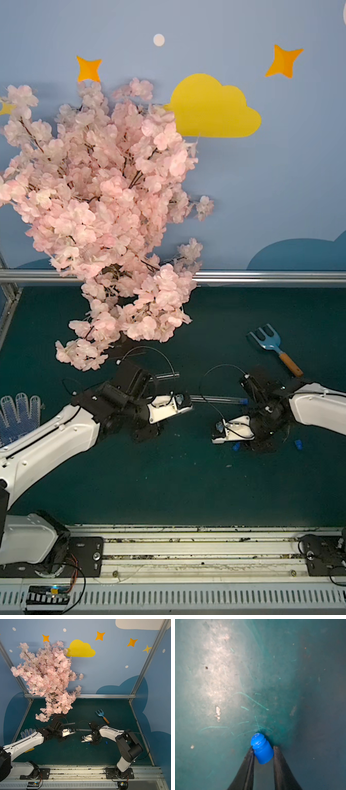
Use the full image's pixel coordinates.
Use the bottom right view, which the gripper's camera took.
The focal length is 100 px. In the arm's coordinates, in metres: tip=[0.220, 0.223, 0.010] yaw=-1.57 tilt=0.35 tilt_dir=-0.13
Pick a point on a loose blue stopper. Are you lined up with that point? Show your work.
Loose blue stopper: at (262, 752)
Spot straight below the gripper: (262, 753)
Gap right in the picture ≈ 0.000 m
Gap up in the picture ≈ 0.008 m
Picture right, in the arm's axes = (cos(yaw), sin(yaw)) = (cos(-1.57), sin(-1.57)) = (0.001, -1.000)
Picture up, in the arm's axes = (-sin(yaw), cos(yaw)) = (1.000, 0.001)
Move = gap right × picture right + gap up × picture up = 0.000 × (0.001, -1.000) + 0.008 × (1.000, 0.001) = (0.008, 0.000) m
New position = tip + move = (0.220, 0.223) + (0.008, 0.000) = (0.228, 0.223) m
Length of the move = √(0.008² + 0.000²) = 0.008 m
Lined up (within 0.02 m)? 0.008 < 0.02, so yes
